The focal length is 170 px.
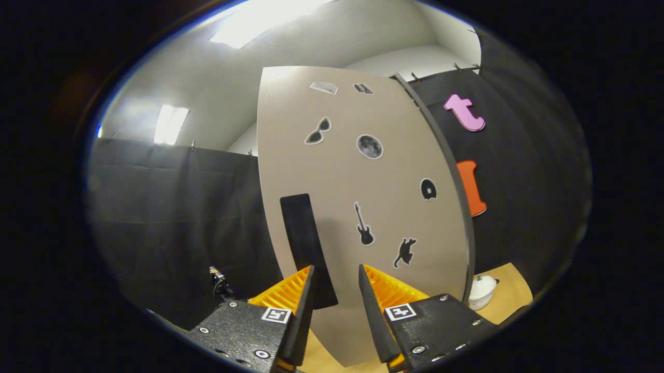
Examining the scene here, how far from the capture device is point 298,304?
0.234 feet

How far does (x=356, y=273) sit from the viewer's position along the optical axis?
0.139m

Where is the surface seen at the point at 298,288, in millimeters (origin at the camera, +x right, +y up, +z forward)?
(-23, -74, 91)

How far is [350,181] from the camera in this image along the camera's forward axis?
16.0cm

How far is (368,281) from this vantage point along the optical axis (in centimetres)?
9.9

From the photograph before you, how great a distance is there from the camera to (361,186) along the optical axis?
0.162 metres

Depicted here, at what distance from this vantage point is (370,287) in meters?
0.092

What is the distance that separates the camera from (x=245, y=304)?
0.182ft

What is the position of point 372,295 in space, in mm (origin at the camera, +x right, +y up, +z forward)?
(25, -74, 83)

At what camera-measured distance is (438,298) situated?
54mm

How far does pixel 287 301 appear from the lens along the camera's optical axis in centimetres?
7.4
